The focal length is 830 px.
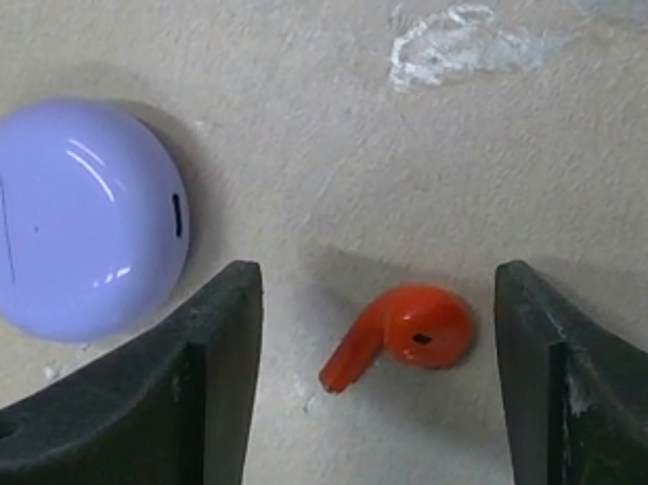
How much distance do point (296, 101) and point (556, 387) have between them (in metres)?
0.086

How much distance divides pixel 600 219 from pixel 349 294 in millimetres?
51

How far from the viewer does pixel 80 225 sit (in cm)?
16.0

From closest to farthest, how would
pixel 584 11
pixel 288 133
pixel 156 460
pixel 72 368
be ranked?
pixel 156 460 → pixel 584 11 → pixel 288 133 → pixel 72 368

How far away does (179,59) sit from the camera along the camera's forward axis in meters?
0.169

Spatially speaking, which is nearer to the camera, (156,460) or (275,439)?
(156,460)

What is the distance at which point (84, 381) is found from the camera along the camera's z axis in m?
0.095

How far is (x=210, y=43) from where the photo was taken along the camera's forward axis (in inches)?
6.52

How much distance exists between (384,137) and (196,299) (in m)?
0.052

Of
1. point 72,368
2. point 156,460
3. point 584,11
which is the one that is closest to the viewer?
point 156,460

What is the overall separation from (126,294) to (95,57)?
0.052 meters

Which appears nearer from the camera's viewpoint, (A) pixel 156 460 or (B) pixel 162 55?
(A) pixel 156 460

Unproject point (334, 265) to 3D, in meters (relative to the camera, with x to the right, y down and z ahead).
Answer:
(0.002, 0.004, 0.164)

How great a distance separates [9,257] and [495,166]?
0.096 m

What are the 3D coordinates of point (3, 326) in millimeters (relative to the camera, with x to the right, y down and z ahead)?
(-73, 19, 196)

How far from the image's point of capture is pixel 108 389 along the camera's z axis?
0.299 feet

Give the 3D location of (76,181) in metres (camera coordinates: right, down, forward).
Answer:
(-0.046, -0.012, 0.159)

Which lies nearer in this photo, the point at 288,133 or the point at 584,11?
the point at 584,11

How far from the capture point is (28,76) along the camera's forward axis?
182mm

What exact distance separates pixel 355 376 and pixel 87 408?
82mm

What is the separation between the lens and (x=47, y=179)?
0.528 ft

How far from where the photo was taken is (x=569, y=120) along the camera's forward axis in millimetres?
143

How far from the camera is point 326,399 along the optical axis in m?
0.169
